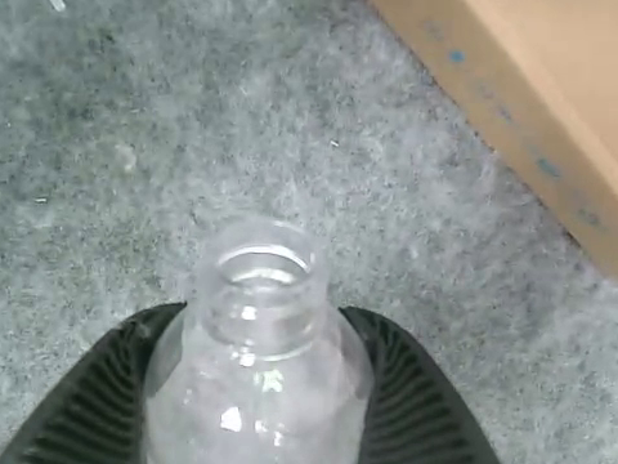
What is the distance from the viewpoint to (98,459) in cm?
8.6

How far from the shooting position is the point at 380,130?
7.91 inches

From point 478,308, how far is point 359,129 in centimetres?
8.1

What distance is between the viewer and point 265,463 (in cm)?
10.9

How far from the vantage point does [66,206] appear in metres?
0.19

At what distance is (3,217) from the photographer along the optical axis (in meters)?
0.18

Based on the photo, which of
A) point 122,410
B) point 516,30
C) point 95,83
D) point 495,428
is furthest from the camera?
point 495,428

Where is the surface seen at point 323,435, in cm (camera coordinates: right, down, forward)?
(0.3, 3.8, 11.1)

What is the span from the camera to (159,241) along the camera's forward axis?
0.19m

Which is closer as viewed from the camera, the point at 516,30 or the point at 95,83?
the point at 95,83

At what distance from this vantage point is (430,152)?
0.674 feet

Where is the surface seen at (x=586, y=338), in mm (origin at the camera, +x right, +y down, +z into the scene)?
(108, 42, 232)

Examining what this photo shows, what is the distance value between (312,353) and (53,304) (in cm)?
11.5

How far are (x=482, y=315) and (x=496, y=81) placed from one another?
3.73 inches

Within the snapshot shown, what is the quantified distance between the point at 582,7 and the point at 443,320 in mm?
120

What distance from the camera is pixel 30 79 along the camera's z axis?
7.00 inches

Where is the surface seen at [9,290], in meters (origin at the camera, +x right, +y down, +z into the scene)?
(-0.098, 0.019, 0.188)

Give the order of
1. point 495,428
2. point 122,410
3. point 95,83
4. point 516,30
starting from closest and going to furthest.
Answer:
point 122,410 < point 95,83 < point 516,30 < point 495,428

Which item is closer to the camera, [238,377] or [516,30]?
[238,377]

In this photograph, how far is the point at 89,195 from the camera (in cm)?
18.7

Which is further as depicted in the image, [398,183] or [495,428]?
[495,428]

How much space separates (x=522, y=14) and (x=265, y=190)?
0.11 m

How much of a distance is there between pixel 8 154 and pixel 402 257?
0.447 ft
